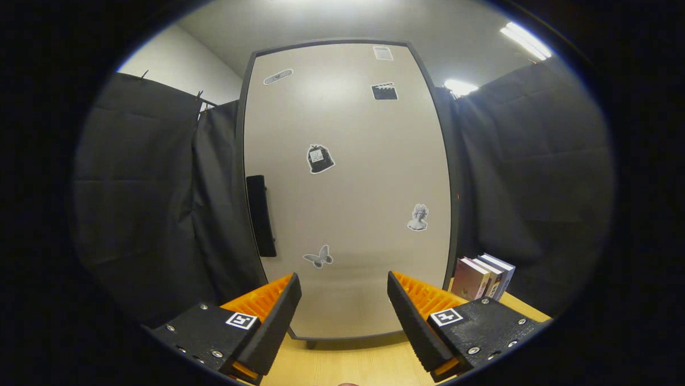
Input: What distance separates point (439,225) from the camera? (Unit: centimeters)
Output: Looks like 28.5 centimeters.
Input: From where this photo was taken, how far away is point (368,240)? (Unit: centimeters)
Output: 28.8 centimeters or so.
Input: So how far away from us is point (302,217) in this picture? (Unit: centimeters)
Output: About 28.5 centimeters from the camera.
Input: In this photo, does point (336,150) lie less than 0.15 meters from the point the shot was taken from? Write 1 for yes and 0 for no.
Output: 0
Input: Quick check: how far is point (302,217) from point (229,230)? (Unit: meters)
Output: They're about 0.941 meters apart.
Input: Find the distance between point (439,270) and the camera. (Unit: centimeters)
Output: I'd say 29.2 centimeters.
